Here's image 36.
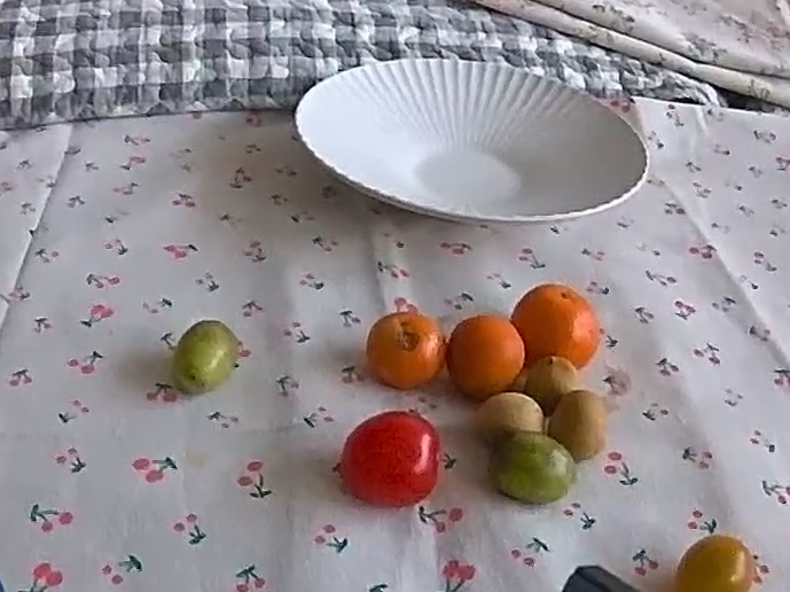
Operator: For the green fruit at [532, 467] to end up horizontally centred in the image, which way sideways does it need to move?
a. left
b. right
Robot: a. left
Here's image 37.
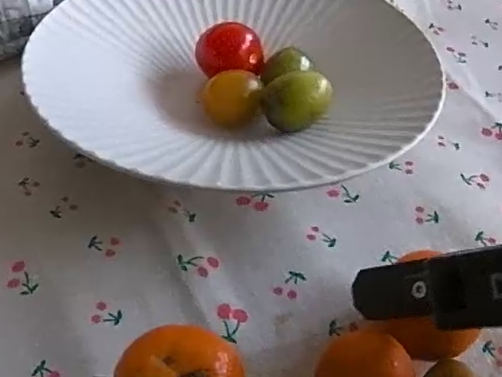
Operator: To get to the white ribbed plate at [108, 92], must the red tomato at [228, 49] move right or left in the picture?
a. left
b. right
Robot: a. left
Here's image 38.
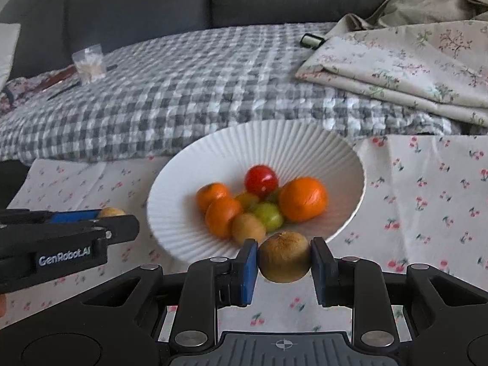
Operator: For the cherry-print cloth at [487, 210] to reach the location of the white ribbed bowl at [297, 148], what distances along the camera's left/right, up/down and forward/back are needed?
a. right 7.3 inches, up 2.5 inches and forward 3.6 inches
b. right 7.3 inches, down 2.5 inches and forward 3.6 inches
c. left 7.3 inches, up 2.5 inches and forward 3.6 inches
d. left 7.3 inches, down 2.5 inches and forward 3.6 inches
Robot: c. left 7.3 inches, up 2.5 inches and forward 3.6 inches
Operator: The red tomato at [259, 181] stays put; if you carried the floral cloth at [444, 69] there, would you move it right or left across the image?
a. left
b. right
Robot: a. left
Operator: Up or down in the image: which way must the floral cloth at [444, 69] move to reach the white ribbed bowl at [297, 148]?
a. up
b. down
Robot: b. down
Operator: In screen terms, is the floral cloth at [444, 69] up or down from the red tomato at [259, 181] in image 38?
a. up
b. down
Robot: a. up
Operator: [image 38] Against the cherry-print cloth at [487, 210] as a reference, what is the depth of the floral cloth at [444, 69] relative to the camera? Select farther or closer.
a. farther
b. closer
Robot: a. farther
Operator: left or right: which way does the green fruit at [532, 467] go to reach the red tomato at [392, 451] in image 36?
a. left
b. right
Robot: a. left
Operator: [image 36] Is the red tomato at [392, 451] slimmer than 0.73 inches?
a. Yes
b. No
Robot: b. No
